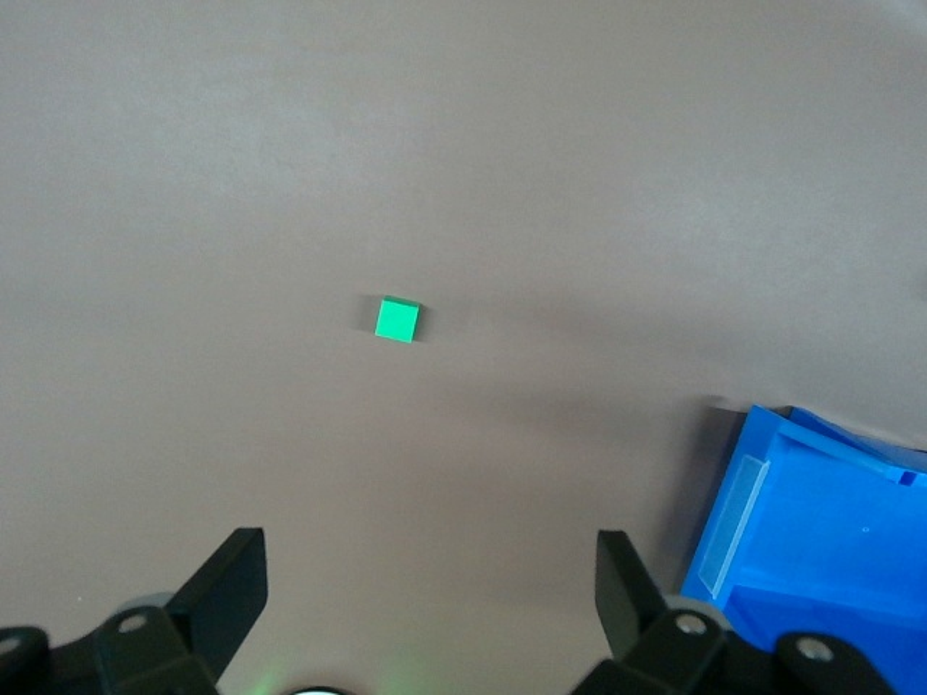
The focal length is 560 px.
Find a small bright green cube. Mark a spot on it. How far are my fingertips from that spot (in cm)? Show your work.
Where the fingertips would meet: pixel (431, 565), depth ≈ 16.4 cm
Small bright green cube: pixel (397, 319), depth ≈ 52.8 cm
Forward = object depth - fingertip depth = 52.8 - 16.4 = 36.4 cm
Right of the fingertips ≈ -5.5 cm
Down from the fingertips ≈ -9.4 cm
Distance = √(forward² + right² + down²) = √(36.4² + (-5.5)² + (-9.4)²) = 38.0 cm
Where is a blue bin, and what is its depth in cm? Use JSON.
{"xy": [813, 546], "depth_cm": 63.5}
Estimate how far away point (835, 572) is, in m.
0.645
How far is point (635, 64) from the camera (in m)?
0.512
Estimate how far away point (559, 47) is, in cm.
50.5
